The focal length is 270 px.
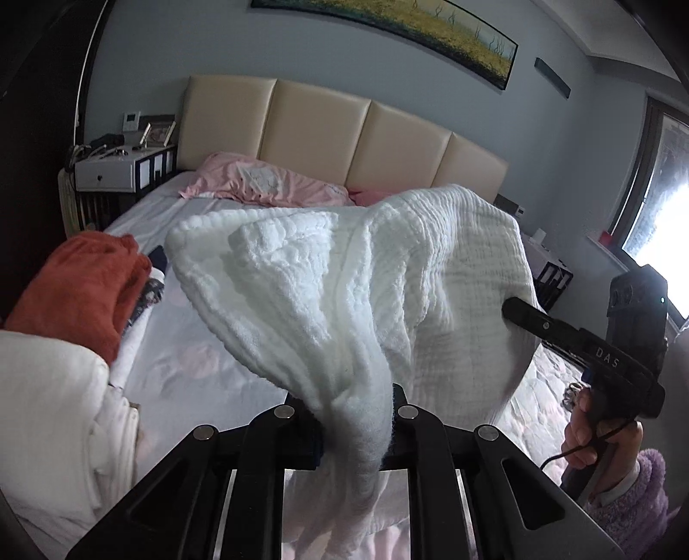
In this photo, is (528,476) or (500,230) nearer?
(528,476)

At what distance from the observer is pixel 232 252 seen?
83 mm

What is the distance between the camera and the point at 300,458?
6.3 centimetres

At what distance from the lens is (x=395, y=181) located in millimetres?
1313

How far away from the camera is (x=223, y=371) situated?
0.395 meters

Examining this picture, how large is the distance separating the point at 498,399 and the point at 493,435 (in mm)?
134

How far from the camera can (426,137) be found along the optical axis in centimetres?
117.5

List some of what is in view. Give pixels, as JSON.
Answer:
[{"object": "orange garment", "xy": [82, 293]}]

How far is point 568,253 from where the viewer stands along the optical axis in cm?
139.1

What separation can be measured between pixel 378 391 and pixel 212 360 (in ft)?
1.354

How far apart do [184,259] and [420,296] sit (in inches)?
4.45

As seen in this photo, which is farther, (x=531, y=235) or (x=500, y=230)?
(x=531, y=235)

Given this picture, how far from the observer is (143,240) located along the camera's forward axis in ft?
1.944

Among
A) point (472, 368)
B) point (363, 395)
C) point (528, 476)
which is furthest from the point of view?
point (472, 368)

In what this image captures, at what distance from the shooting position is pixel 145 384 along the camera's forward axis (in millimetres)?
316

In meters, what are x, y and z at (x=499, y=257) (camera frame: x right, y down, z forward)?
(0.117, -0.025, 0.175)

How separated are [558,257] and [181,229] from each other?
7.078 feet

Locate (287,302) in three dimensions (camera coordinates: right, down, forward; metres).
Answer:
(-0.018, 0.004, 0.082)
